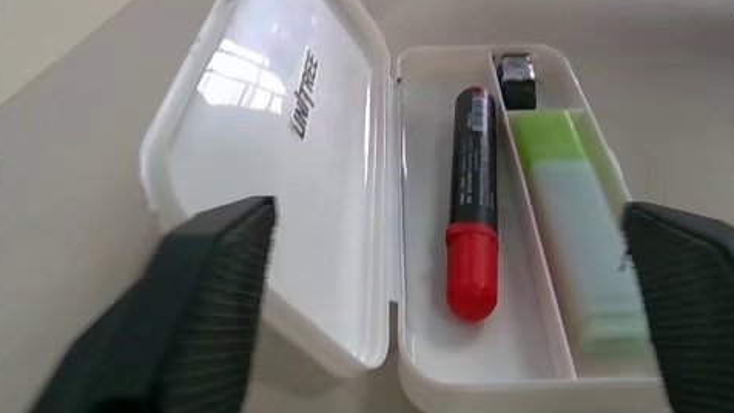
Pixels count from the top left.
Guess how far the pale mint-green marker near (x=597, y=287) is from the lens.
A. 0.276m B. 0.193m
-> B.
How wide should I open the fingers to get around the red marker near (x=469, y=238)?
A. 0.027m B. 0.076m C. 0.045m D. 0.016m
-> D.
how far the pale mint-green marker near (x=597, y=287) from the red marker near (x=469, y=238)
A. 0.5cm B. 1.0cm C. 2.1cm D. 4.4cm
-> D.
